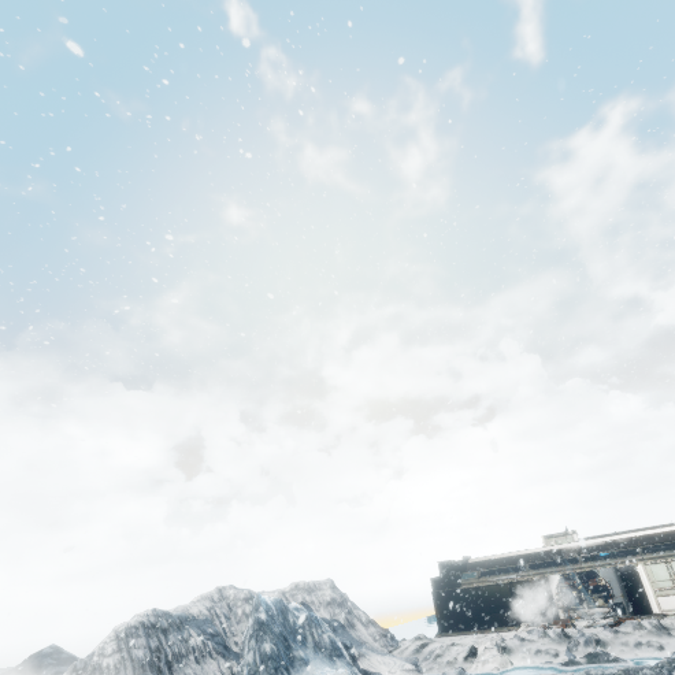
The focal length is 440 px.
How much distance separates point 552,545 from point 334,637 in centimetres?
1778

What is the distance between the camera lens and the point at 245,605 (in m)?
26.8

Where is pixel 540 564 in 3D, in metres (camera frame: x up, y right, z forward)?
(-18.98, 16.54, 32.75)

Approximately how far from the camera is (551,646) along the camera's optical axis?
21578mm

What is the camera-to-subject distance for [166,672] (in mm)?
20138

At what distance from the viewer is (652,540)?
25.9m

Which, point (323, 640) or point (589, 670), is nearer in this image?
point (589, 670)

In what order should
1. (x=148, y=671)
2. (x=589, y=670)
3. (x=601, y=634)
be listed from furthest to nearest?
(x=601, y=634), (x=148, y=671), (x=589, y=670)

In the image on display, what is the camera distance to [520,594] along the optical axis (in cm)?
2719

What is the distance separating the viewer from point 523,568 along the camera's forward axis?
110 ft

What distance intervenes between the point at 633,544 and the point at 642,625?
6797 millimetres

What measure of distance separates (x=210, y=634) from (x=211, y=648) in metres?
1.17

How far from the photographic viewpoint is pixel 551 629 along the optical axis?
23.1 meters

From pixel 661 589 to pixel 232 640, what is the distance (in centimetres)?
2531

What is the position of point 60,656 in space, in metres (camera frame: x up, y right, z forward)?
(-32.56, -27.31, 42.82)

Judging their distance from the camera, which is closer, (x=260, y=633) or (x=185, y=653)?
(x=185, y=653)

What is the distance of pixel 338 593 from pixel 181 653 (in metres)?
12.0

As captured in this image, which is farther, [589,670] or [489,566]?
[489,566]

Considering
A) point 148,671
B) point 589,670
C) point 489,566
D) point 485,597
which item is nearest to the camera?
point 589,670

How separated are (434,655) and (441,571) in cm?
980

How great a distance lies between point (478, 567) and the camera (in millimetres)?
31464

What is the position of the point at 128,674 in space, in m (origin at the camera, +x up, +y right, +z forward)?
(-15.47, -9.31, 19.01)

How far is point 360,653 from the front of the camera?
24.1 meters
